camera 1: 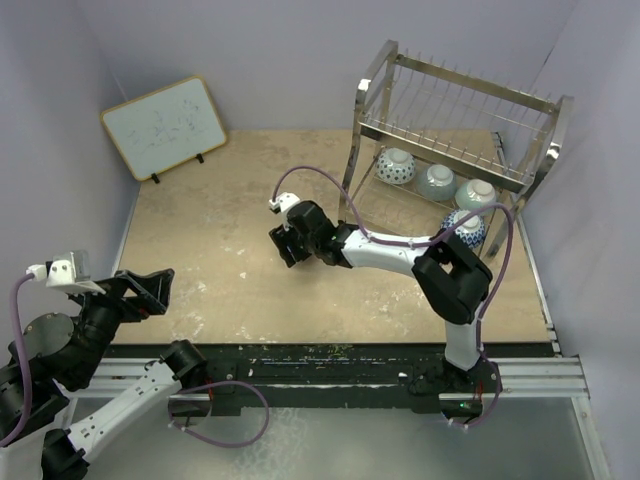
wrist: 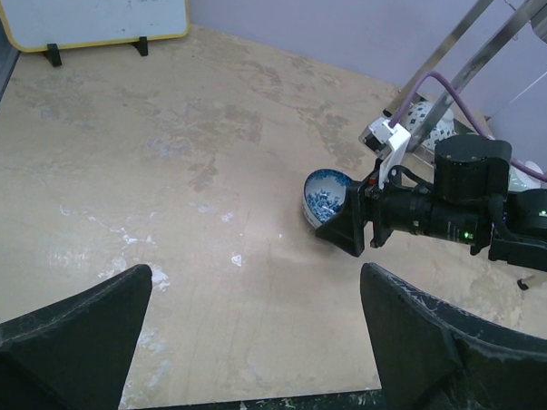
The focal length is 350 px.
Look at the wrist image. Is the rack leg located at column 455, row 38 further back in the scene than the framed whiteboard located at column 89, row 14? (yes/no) yes
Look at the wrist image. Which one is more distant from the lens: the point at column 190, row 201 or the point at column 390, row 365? the point at column 190, row 201
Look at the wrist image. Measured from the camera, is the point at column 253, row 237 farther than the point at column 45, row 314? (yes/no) yes
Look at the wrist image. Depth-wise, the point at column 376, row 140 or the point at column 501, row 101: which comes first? the point at column 376, row 140
